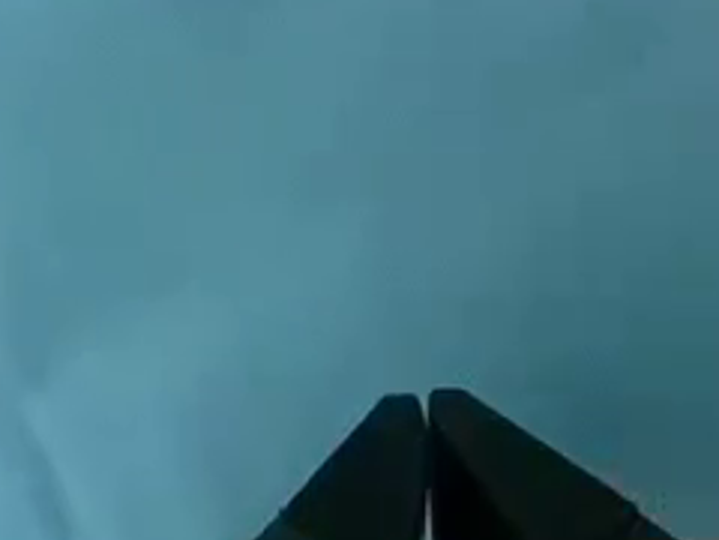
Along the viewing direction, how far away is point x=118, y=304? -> 137 millimeters.
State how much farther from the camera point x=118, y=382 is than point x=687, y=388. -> 23 millimeters.
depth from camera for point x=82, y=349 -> 140 millimeters.
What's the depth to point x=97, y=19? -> 133 millimeters.
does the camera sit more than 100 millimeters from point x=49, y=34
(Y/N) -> Y.
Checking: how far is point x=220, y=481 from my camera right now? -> 133 millimeters.
